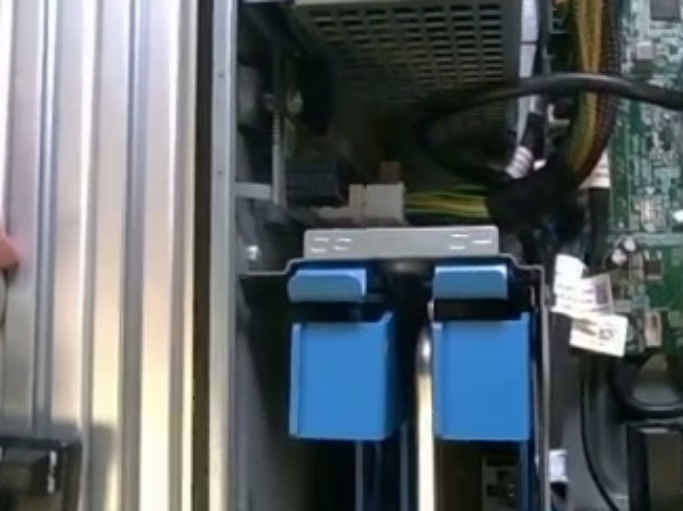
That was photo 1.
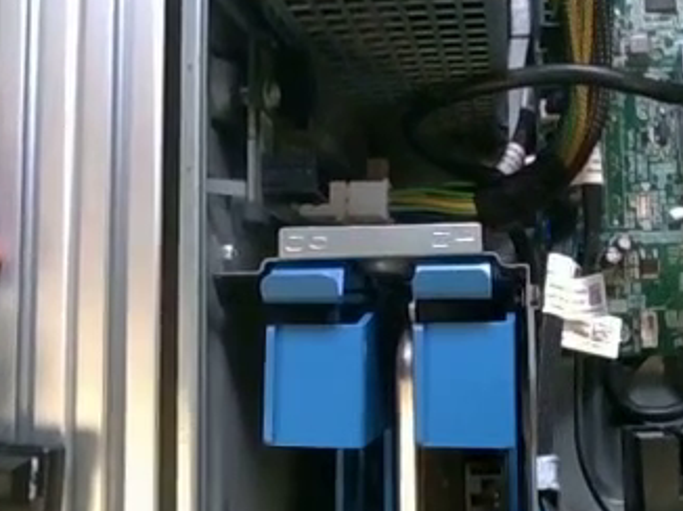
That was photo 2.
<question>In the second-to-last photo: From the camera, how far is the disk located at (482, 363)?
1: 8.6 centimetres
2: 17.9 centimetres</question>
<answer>2: 17.9 centimetres</answer>
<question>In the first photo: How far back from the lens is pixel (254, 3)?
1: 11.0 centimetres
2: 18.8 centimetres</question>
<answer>2: 18.8 centimetres</answer>
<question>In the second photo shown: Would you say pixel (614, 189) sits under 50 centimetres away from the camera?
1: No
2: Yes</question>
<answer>2: Yes</answer>
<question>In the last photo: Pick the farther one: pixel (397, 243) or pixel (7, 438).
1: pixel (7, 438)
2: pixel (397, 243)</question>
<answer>1: pixel (7, 438)</answer>
